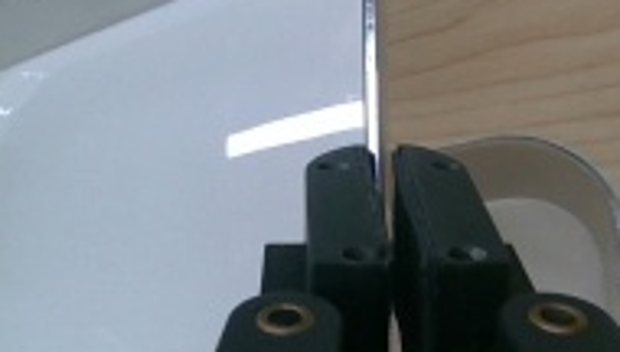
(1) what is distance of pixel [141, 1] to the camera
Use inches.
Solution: Approximately 7.2 inches.
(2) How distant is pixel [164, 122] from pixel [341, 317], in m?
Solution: Just about 0.115 meters.
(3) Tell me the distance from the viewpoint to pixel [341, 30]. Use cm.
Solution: It's roughly 15.8 centimeters from the lens.
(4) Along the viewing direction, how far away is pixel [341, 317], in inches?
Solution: About 2.8 inches.
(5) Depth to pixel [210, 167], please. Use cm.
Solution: It's roughly 16.5 centimeters from the lens.
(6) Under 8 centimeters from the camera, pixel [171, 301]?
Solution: no
